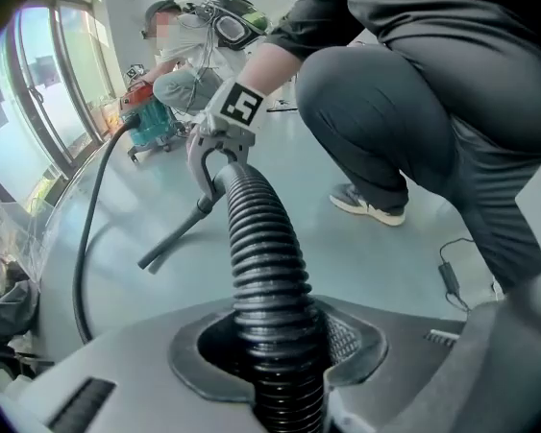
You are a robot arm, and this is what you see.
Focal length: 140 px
What is the distance between the camera and the spot at (x=195, y=166)? Answer in cm. A rough figure will do. Answer in JSON.
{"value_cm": 23}

Estimate the true distance between the spot at (x=386, y=257) and the spot at (x=401, y=287). Answer in cm. A rough figure will do. Answer in JSON.
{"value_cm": 10}

Kindly provide the distance between the spot at (x=399, y=309) and the spot at (x=331, y=208). Answer in cm. A rough figure will do. Answer in JSON.
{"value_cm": 38}

Is the separation between the spot at (x=273, y=138) and the camera under 50 cm? Answer in JSON.
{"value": false}

Which sits further from the lens, the spot at (x=386, y=257) or the spot at (x=331, y=208)? Answer in JSON.
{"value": "spot at (x=331, y=208)"}

In this picture, how far from the camera is the spot at (x=401, y=287)? Answer in cm. A rough figure will do. Answer in JSON.
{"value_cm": 31}

How much distance lies between the spot at (x=273, y=138) and the spot at (x=195, y=166), point to point? Answer in cm. A rough figure will do. Answer in JSON.
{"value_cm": 73}

The spot at (x=308, y=254) is how far from the camera? Answer in cm. A rough figure will do. Answer in JSON.
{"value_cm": 39}

